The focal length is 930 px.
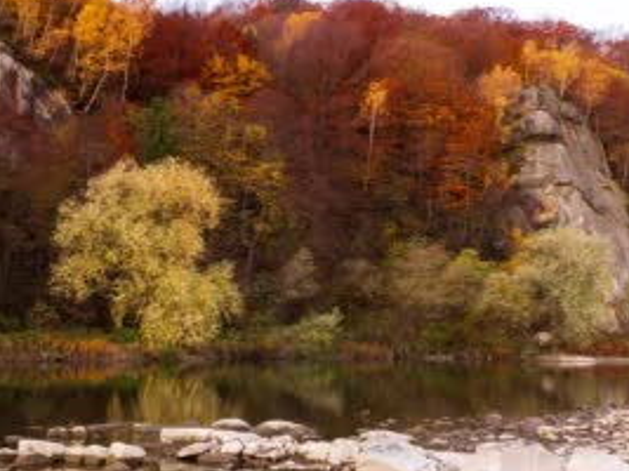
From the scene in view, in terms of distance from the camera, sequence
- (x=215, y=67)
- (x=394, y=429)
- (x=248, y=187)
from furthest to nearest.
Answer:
(x=215, y=67)
(x=248, y=187)
(x=394, y=429)

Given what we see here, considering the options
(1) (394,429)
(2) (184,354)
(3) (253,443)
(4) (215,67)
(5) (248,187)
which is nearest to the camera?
(3) (253,443)

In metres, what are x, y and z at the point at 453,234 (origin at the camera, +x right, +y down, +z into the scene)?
(9.96, -0.15, 69.07)

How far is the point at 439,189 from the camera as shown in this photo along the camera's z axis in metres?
69.1

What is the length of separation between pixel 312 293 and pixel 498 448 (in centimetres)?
3797

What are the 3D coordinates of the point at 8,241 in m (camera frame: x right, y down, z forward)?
(-17.20, 0.36, 51.09)

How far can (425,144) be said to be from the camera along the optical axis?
7011 centimetres

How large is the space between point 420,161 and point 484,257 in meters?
8.42

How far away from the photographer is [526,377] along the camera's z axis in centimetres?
4380

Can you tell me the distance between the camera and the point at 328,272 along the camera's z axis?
204ft

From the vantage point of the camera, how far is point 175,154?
2361 inches

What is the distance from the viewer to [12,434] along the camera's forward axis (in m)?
21.3

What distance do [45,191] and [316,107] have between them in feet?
83.3

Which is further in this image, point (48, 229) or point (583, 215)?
point (583, 215)

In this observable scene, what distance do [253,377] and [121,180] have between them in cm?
1442

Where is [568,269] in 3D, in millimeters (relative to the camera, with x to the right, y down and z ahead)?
(15231, 1987, 58411)

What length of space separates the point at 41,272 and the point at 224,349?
38.3ft

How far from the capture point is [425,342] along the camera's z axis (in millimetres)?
57019

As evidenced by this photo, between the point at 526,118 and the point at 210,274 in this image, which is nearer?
the point at 210,274

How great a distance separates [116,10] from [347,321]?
30.4m

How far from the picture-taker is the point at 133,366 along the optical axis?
44616 mm

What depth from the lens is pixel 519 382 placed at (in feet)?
134
